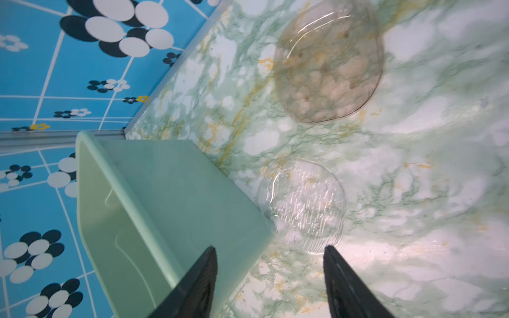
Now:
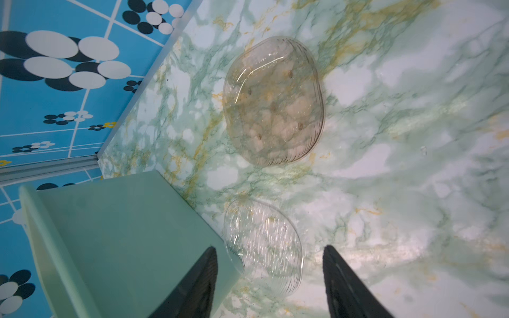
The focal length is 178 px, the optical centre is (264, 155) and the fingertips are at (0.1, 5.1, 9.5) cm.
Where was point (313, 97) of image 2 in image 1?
[369, 56]
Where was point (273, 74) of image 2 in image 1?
[327, 35]
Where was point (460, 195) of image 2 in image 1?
out of view
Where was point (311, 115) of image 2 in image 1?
[364, 73]
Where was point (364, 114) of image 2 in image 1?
[422, 68]
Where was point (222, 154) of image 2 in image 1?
[263, 119]
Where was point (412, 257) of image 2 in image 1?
[463, 208]
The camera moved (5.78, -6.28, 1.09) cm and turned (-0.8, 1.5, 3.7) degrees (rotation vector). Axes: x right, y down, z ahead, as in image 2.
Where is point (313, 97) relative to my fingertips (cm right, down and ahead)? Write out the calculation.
Match in image 1: (369, 56)
Lens distortion: small
Without the rotation = (369, 56) rotated by (0.8, -1.5, -3.7) degrees = (357, 48)
Shift in y = 48 - 97 = -49 px
Pixels from centre = 48 - 155 = -107 px
Depth = (focal length * move down - pixels from centre * move ahead) / shift = (178 * (-6.28) - (-107) * 1.09) / (-49) = (-1117.84 - (-116.63)) / (-49) = -1001.21 / (-49) = 20.4 cm
Right of the camera ~ 5.6 cm
Down from the camera ~ -6.2 cm
From the fingertips = (right, down, depth) - fingertips = (5.6, -6.2, 20.4) - (0.1, 5.1, 9.5) = (5.5, -11.3, 10.9) cm
Between the fingers? no
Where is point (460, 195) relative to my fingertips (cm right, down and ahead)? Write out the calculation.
Match in image 1: out of view, so can't triangulate
Depth ~ 16.2 cm
Right of the camera ~ 17.9 cm
Down from the camera ~ 3.5 cm
From the fingertips = (right, down, depth) - fingertips = (17.9, 3.5, 16.2) - (0.1, 5.1, 9.5) = (17.8, -1.6, 6.7) cm
Between the fingers? no
